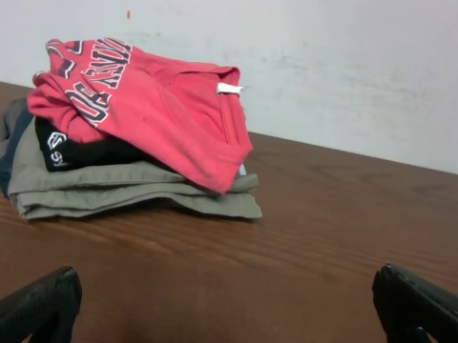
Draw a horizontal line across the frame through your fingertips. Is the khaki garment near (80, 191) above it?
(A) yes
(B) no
A
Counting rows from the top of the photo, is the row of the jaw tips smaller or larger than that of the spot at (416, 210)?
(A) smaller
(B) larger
B
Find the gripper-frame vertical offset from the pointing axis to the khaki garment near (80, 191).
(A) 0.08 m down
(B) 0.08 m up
A
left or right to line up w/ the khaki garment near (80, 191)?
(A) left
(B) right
A
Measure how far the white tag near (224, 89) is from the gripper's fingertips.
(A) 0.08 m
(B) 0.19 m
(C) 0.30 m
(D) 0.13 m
C
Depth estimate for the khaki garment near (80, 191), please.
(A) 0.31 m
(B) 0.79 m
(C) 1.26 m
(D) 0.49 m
A
